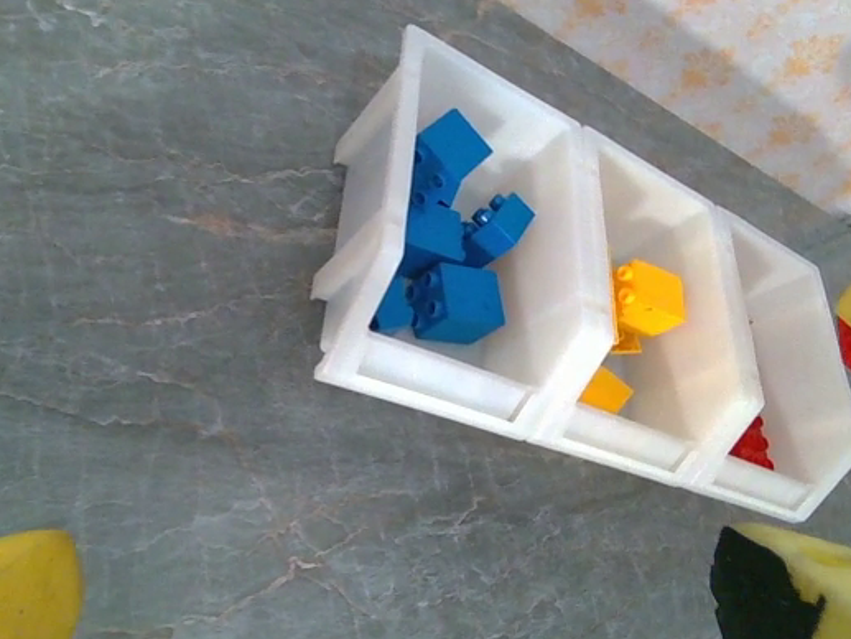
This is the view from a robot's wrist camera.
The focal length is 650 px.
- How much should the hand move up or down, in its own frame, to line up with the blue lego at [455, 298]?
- Down by 6.3 cm.
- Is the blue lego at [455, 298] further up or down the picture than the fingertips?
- Up.
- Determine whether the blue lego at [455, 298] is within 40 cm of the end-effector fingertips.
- Yes.
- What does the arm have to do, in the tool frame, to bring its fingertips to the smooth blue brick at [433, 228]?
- Right by 2.1 cm, then down by 3.4 cm, then forward by 26.3 cm.
